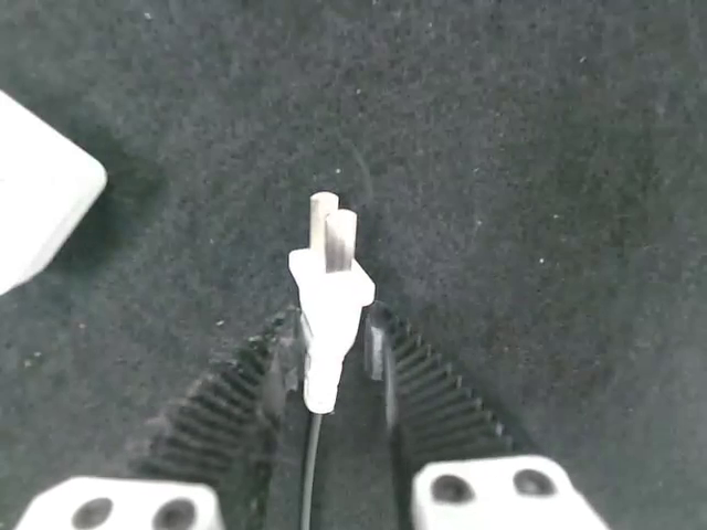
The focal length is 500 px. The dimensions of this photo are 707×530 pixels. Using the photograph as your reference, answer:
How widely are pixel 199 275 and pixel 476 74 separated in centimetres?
7.9

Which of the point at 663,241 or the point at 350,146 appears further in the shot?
the point at 663,241

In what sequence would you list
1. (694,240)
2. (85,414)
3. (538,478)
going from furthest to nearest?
(694,240) > (85,414) > (538,478)

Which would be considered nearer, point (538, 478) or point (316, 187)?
point (538, 478)

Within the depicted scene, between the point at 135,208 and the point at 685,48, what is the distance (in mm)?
138

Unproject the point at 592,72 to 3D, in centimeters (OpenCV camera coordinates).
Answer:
(5.9, -4.5, 12.2)

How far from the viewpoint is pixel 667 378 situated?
0.153 meters

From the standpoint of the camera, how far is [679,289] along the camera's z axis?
0.145 meters

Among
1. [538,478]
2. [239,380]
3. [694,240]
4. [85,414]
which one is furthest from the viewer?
[694,240]

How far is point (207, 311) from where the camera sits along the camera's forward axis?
0.390 ft

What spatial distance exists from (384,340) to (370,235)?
0.026 m

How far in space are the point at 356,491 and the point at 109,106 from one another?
0.380 ft

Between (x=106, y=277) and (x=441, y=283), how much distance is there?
80 millimetres

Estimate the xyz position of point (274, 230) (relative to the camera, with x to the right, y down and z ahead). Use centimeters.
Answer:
(-1.7, -0.6, 11.7)

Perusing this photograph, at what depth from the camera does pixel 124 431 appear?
0.403ft

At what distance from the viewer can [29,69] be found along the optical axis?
99mm

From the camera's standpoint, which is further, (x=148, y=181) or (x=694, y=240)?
(x=694, y=240)

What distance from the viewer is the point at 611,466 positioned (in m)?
0.158

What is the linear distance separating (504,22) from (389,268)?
0.205 feet

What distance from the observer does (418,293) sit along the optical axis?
0.128m

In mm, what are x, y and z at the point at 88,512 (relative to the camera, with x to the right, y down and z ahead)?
(-36, 36, 71)

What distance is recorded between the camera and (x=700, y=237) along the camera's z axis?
0.142m

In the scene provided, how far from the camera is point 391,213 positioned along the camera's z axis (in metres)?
0.121
